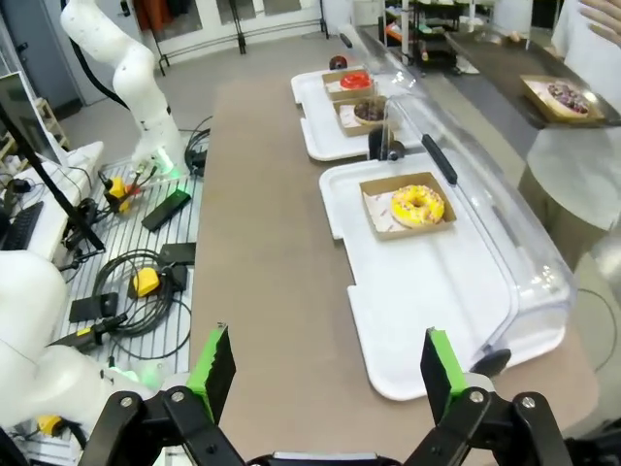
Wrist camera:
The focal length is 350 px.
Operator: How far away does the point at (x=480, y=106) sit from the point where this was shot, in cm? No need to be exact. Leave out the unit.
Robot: 246
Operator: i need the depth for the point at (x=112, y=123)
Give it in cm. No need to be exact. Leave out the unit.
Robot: 311
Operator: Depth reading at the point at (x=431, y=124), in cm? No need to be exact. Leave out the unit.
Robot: 49
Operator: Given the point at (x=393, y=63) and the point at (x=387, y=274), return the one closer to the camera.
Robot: point at (x=387, y=274)
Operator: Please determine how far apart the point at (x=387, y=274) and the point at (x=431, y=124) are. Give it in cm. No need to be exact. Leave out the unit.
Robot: 24
